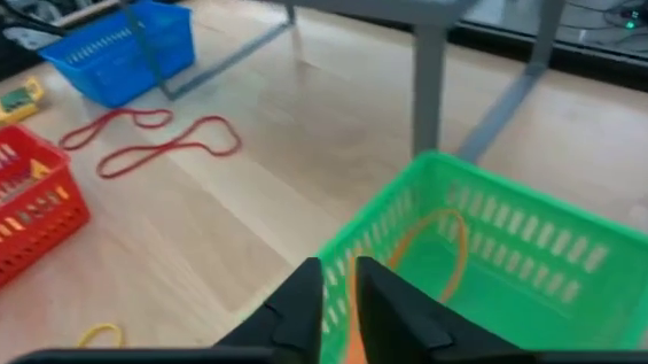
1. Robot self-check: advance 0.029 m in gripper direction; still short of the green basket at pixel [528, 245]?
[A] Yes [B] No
[A] Yes
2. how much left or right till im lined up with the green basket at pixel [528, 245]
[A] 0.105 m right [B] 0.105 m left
[A] 0.105 m right
